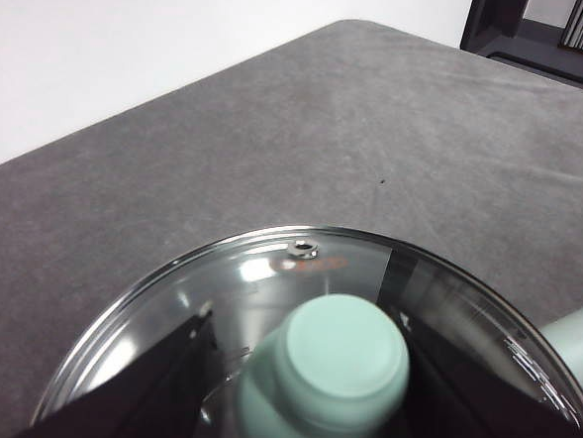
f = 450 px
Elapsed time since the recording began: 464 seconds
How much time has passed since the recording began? 464 seconds have passed since the recording began.
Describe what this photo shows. A round, clear lid with a shiny metal rim and a pale green knob fills the lower part of the view. Behind it is a grey surface with a white area beyond. Dark blurry shapes of the gripper appear near the bottom, and part of a pale green object is at the right edge.
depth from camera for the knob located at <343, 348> around 3.9 inches
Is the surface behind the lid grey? Yes, it is grey.
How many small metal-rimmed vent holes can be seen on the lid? There is one metal-rimmed vent hole on the lid.
